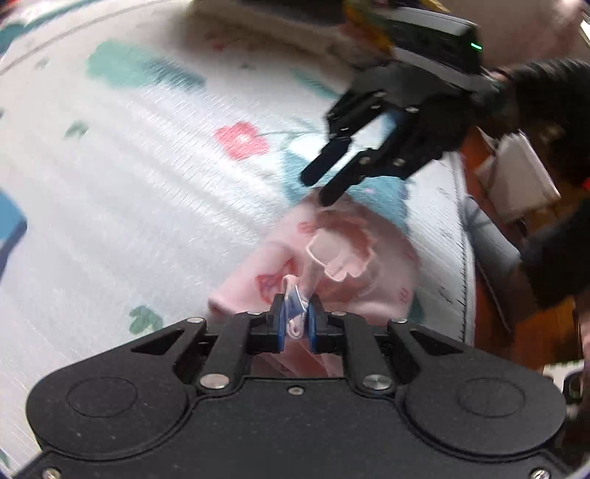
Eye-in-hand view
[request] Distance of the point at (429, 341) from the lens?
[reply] About 8.0 centimeters.
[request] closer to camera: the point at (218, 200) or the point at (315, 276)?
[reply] The point at (315, 276) is closer.
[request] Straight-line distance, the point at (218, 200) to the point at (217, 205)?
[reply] That's roughly 0.4 centimeters.
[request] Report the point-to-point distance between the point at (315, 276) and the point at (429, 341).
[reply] Straight line: 9.3 centimeters.
